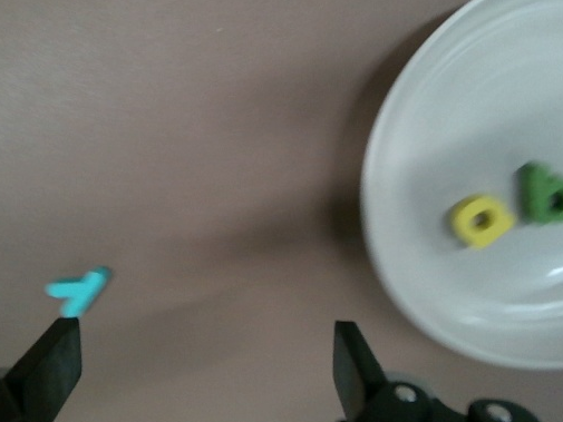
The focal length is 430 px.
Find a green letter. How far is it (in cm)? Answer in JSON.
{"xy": [549, 195], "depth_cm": 21.4}
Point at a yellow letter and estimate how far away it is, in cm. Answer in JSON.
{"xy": [481, 221], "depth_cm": 22.3}
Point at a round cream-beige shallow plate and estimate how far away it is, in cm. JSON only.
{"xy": [403, 239], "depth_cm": 22.3}
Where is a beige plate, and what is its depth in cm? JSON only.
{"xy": [403, 149], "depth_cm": 21.4}
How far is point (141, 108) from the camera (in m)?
0.222
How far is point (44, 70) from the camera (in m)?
0.220
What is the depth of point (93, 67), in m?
0.218
